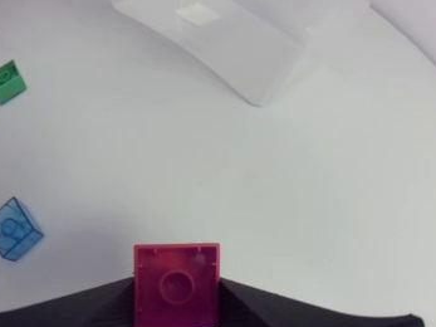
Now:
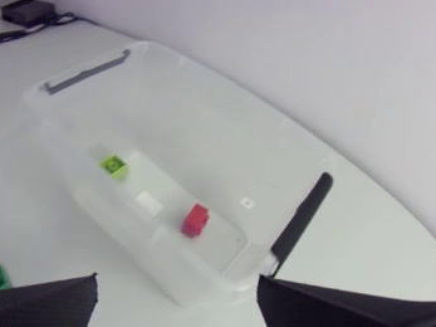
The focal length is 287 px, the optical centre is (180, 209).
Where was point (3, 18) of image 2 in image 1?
out of view
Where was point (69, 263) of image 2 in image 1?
[103, 57]
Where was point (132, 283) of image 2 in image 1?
[185, 75]
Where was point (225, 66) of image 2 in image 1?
out of view
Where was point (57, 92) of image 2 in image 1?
out of view
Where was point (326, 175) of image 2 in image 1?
out of view
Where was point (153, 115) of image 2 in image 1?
out of view
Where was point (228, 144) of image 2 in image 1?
out of view
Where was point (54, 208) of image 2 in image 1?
[89, 15]
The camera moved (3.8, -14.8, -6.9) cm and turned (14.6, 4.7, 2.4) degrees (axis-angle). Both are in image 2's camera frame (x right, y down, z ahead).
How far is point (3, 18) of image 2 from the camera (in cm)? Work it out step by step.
Same point in image 1: out of view, so can't triangulate
Depth ≈ 74.6 cm
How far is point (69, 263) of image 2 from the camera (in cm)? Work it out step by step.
Same point in image 1: (103, 57)
Lens distortion: too large to triangulate
Depth ≈ 33.7 cm
